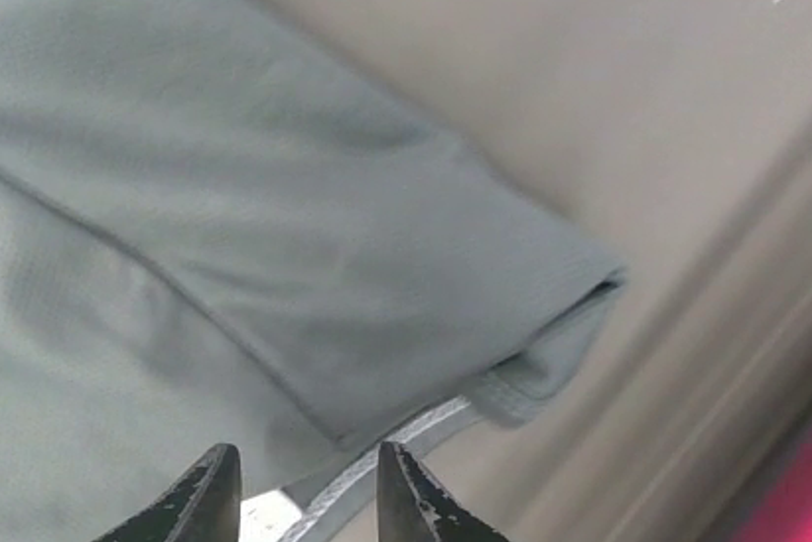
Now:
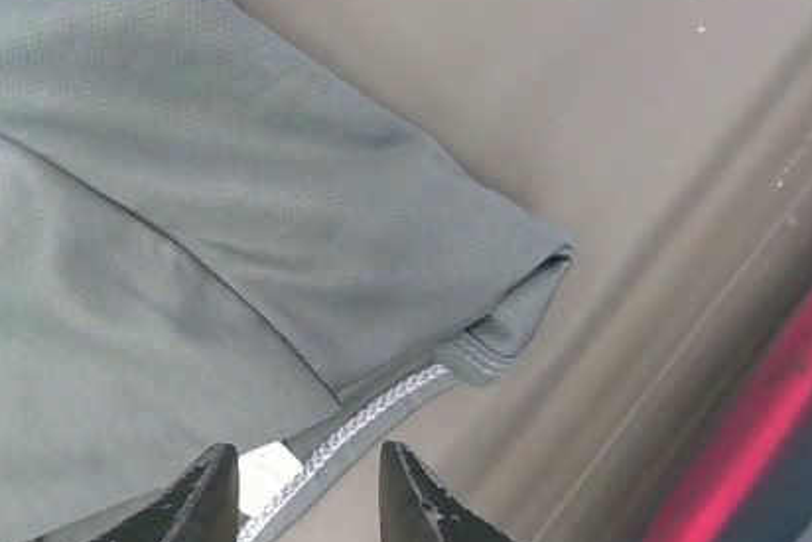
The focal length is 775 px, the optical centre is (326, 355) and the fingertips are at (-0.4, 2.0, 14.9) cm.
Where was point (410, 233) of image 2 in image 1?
[428, 252]
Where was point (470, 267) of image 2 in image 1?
[500, 292]
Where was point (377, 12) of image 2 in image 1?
out of view
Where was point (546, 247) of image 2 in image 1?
[596, 271]
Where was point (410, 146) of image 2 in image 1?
[427, 148]
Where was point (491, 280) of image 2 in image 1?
[526, 309]
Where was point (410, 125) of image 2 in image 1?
[427, 121]
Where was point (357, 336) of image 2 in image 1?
[363, 373]
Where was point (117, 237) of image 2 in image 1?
[76, 259]
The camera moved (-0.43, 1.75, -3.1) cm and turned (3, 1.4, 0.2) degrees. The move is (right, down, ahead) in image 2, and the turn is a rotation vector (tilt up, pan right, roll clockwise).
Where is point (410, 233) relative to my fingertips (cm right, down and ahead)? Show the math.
In image 1: (428, 252)
Lens distortion: small
Corrected for the turn = (428, 252) rotated by (-3, -1.4, -0.2) degrees = (408, 293)
Parallax in y = 293 - 233 = 60 px
Pixels from centre = 293 - 355 = -62 px
Depth = (focal length * move down - pixels from centre * move ahead) / parallax = (775 * 1.75 - (-62) * (-3.1)) / 60 = (1356.25 - 192.2) / 60 = 1164.05 / 60 = 19.4 cm
Right of the camera = (x - centre x) * depth / focal length = (410 - 326) * 19.4 / 775 = 2.1 cm
Down from the camera = (y - centre y) * depth / focal length = (233 - 355) * 19.4 / 775 = -3.1 cm
From the fingertips = (right, down, depth) - fingertips = (2.1, -3.1, 19.4) - (-0.4, 2.0, 14.9) = (2.5, -5.1, 4.5) cm
Between the fingers? no
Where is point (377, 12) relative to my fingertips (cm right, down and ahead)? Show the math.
In image 1: out of view, so can't triangulate
Depth by eye: about 19.7 cm
Right of the camera = (x - centre x) * depth / focal length = (377 - 326) * 19.7 / 775 = 1.3 cm
Down from the camera = (y - centre y) * depth / focal length = (12 - 355) * 19.7 / 775 = -8.7 cm
From the fingertips = (right, down, depth) - fingertips = (1.3, -8.7, 19.7) - (-0.4, 2.0, 14.9) = (1.7, -10.7, 4.8) cm
Between the fingers? no
